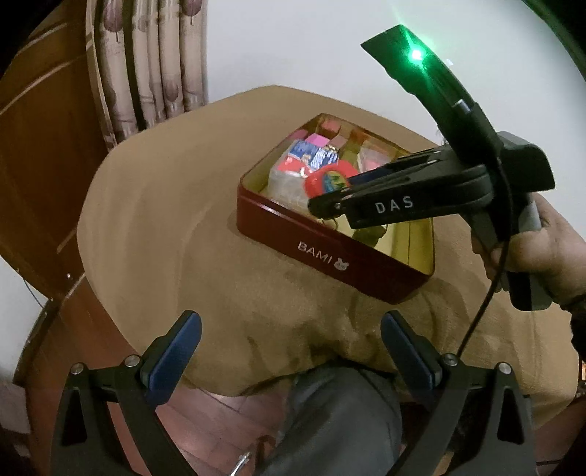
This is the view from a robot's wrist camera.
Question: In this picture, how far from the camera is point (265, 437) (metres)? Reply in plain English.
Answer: The z-distance from the camera to point (265, 437) is 0.515 metres.

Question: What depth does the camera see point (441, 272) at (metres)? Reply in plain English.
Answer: Along the camera's viewing axis, point (441, 272) is 0.231 metres out.

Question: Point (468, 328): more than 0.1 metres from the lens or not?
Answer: Yes

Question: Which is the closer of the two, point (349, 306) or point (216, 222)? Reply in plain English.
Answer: The nearer to the camera, of point (349, 306) and point (216, 222), is point (349, 306).

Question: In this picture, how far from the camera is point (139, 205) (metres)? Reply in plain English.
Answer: The camera sees point (139, 205) at a depth of 0.225 metres.

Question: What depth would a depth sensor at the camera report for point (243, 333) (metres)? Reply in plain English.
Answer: In this image, the depth of point (243, 333) is roughly 0.170 metres.

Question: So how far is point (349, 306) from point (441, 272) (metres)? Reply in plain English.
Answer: The straight-line distance between point (349, 306) and point (441, 272) is 0.140 metres.

